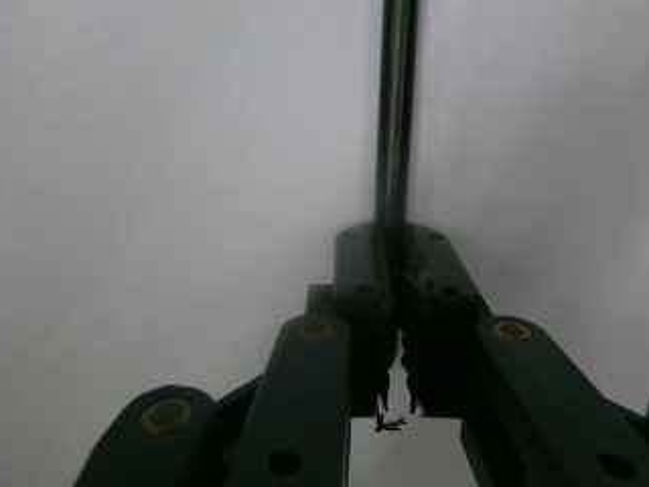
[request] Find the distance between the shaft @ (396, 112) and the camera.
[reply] Approximately 0.094 meters
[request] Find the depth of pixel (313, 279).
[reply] Approximately 0.109 meters
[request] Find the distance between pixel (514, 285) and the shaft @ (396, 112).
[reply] Approximately 0.051 meters
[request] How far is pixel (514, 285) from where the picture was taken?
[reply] Approximately 0.107 meters
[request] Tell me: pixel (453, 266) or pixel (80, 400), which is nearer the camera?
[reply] Pixel (453, 266)
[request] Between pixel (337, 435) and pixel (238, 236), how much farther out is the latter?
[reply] Approximately 0.059 meters
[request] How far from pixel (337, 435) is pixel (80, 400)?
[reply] Approximately 0.102 meters
